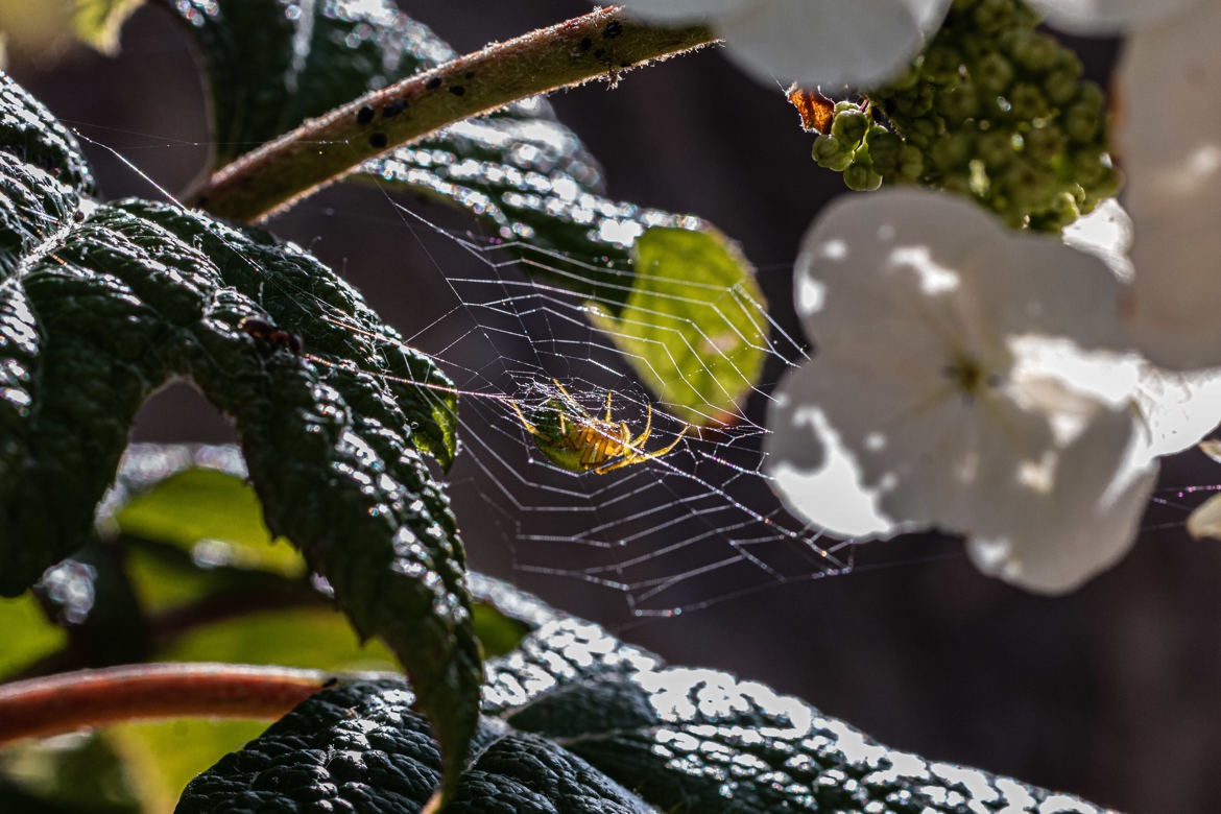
the white flower at [962, 391] width across: 3.5 cm
the thorny stem at [437, 105] span across: 0.5 cm
more distant of the thorny stem at [437, 105] / the white flower at [962, 391]: the thorny stem
